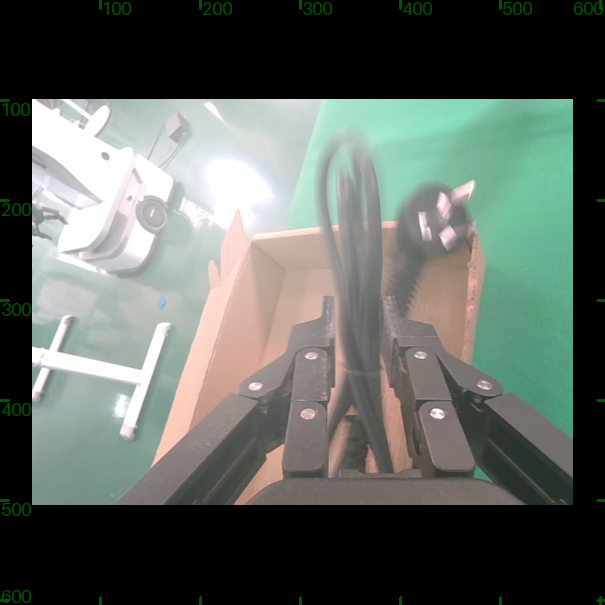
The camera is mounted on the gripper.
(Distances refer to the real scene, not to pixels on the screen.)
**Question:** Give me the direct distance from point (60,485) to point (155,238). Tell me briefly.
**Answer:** Around 4.4 feet, point to point.

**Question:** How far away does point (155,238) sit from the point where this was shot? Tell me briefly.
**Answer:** 7.2 feet.

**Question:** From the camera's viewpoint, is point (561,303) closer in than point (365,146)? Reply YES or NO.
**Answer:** YES

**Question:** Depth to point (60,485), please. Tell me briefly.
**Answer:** Estimated at 6.3 feet.

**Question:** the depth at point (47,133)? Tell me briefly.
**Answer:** About 5.9 feet.

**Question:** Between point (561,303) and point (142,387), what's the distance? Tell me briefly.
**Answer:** roughly 5.9 feet

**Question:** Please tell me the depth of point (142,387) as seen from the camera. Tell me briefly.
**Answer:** 5.7 feet.

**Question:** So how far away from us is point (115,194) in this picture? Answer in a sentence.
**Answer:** It's 6.5 feet away.

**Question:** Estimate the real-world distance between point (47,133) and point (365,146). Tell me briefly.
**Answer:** Looks like 6.5 feet.

